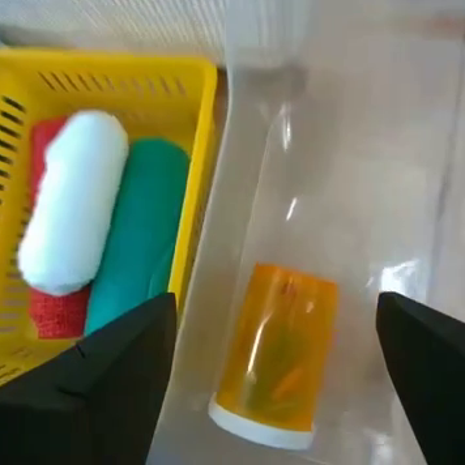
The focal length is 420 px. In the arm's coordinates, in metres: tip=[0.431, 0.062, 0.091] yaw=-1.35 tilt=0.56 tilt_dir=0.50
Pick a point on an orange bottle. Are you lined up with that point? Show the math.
Orange bottle: pixel (280, 348)
Going straight down, the gripper lands at: (295, 309)
Offset right in the image ≈ -0.007 m
Offset up in the image ≈ -0.016 m
Image right, in the arm's axes = (cos(yaw), sin(yaw)) = (cos(-1.35), sin(-1.35)) = (0.219, -0.976)
Image up, in the arm's axes = (-sin(yaw), cos(yaw)) = (0.976, 0.219)
Move = offset right * image right + offset up * image up = -0.007 * (0.219, -0.976) + (-0.016) * (0.976, 0.219) = (-0.017, 0.003) m
New position = tip + move = (0.431, 0.062) + (-0.017, 0.003) = (0.414, 0.065) m
Length of the move = sqrt((-0.017)^2 + 0.003^2) = 0.017 m
Lined up (within 0.02 m)? 0.017 < 0.02, so yes
